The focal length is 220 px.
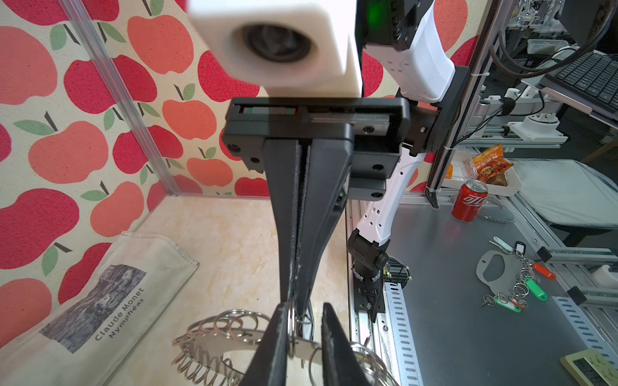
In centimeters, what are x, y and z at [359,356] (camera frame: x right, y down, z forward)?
(2.8, 7.9, 10.9)

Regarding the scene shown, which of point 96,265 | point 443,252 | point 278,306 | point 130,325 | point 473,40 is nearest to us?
point 278,306

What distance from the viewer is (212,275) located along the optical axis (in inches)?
23.56

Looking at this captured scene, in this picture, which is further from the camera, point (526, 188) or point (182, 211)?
point (526, 188)

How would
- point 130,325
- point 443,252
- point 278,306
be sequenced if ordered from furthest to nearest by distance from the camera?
point 443,252 > point 130,325 > point 278,306

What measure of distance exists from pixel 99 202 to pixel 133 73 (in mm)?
387

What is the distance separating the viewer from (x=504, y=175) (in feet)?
2.50

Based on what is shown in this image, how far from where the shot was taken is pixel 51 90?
1.795 ft

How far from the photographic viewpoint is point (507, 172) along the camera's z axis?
785mm

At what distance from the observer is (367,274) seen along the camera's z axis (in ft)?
1.75

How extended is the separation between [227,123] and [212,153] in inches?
29.78

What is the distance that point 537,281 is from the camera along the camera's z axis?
52.7 cm

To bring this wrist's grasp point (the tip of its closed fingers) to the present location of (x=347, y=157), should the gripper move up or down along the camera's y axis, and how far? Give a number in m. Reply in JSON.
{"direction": "up", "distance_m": 0.065}

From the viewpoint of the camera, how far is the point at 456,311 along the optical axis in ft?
1.62

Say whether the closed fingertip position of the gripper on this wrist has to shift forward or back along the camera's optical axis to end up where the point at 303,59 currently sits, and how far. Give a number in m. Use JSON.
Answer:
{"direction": "back", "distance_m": 0.034}

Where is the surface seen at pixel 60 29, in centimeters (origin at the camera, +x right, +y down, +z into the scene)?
(-63.0, -38.7, 55.9)

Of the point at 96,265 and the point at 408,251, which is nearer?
the point at 408,251

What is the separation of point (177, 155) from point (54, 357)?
60.0cm

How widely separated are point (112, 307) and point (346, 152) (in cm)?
62.6

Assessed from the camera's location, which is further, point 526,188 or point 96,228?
point 526,188

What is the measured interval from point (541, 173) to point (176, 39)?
1451mm

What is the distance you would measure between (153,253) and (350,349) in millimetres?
651

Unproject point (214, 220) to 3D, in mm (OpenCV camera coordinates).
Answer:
(-314, 102, 756)

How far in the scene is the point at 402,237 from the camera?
652mm

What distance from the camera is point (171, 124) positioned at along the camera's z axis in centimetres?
75.8

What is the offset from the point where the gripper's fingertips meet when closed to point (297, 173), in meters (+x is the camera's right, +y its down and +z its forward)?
(-0.003, -0.058, 0.015)

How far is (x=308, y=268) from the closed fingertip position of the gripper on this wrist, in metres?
0.02
